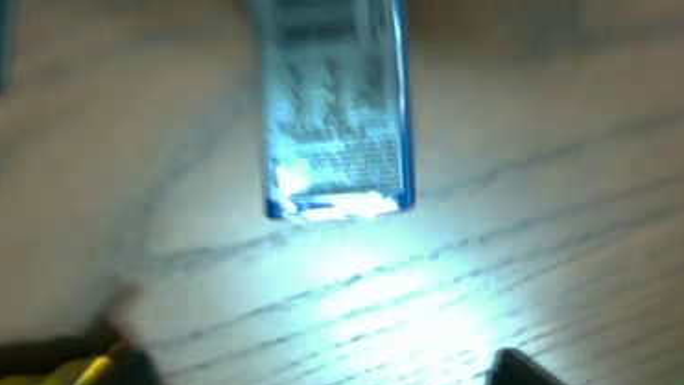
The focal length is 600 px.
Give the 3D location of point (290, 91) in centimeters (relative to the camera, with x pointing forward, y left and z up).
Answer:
(14.3, 1.3, 2.4)

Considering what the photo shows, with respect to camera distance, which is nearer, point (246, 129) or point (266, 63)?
point (266, 63)

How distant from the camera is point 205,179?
0.176 m

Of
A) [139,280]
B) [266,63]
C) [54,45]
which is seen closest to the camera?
[266,63]

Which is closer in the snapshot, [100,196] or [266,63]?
[266,63]

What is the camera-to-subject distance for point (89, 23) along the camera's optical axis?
0.532 feet

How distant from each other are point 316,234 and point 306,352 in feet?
0.133

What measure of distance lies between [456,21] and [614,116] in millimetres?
52

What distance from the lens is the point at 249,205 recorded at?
17.8cm

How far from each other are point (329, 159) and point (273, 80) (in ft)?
0.078

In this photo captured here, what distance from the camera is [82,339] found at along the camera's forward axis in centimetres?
19.3

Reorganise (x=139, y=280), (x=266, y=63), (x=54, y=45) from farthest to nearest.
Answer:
(x=139, y=280), (x=54, y=45), (x=266, y=63)

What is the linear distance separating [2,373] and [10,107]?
9.2 cm

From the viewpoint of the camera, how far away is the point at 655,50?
162 mm

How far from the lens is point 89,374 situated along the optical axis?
18.6 centimetres

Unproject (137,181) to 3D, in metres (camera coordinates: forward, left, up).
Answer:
(0.176, 0.061, 0.003)

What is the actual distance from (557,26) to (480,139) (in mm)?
36

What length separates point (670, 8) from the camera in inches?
6.24

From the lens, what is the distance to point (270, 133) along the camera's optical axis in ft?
0.483

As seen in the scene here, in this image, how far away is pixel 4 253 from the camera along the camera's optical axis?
0.184m

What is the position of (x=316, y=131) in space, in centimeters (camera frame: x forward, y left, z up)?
(14.7, 0.7, 1.5)

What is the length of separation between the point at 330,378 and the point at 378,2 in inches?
4.70

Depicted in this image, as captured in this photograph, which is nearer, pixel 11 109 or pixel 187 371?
pixel 11 109
